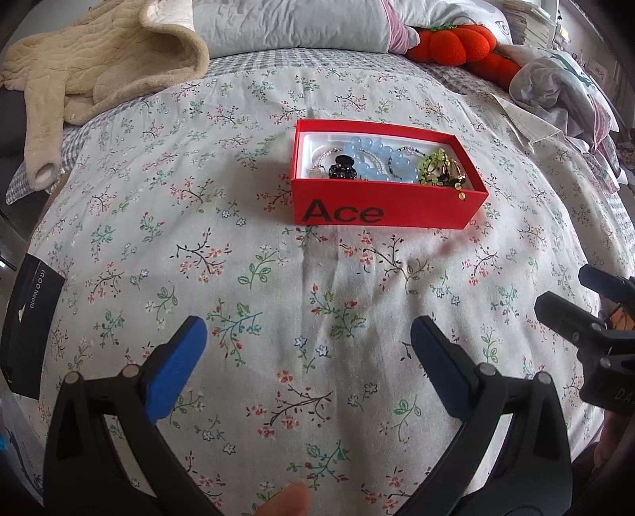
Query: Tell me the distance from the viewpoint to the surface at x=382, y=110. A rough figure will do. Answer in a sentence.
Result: The z-distance from the camera to the surface at x=382, y=110 is 36 centimeters.
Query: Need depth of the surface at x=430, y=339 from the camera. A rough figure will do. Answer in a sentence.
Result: The depth of the surface at x=430, y=339 is 9 centimeters.
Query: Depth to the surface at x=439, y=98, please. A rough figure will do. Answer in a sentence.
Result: The distance from the camera to the surface at x=439, y=98 is 36 centimeters.
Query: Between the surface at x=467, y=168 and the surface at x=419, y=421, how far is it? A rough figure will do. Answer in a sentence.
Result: Between the surface at x=419, y=421 and the surface at x=467, y=168, the distance is 23 centimeters.
